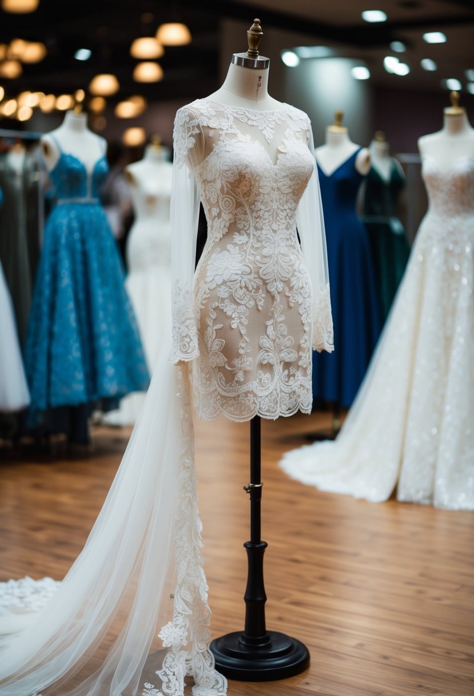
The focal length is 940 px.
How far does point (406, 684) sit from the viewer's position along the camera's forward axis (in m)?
2.57

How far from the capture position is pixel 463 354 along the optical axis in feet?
15.1

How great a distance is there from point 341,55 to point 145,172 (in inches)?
68.9

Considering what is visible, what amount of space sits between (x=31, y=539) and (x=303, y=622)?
4.53 feet

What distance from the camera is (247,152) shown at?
8.05 ft

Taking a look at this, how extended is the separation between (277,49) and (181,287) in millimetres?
4824

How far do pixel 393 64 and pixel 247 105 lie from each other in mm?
4694

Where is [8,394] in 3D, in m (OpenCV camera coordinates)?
(-1.25, 0.25, 5.12)

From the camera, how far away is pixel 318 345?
2754mm

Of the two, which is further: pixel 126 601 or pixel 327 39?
pixel 327 39

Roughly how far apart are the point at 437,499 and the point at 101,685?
92.5 inches

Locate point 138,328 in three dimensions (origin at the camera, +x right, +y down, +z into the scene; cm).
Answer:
(-59, -12, 566)

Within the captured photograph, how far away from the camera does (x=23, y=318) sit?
5695 millimetres

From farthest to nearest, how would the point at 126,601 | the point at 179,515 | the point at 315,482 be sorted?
the point at 315,482 → the point at 126,601 → the point at 179,515

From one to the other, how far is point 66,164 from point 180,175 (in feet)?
10.0

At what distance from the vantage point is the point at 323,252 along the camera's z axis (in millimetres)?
2816

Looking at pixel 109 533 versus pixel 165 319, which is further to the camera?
pixel 165 319

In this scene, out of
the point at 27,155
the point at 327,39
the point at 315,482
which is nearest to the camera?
the point at 315,482

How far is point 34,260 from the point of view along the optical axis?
19.1 ft

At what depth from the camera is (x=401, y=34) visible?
678 cm

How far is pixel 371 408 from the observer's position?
491cm

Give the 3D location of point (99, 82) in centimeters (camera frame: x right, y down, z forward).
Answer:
(-103, -198, 700)
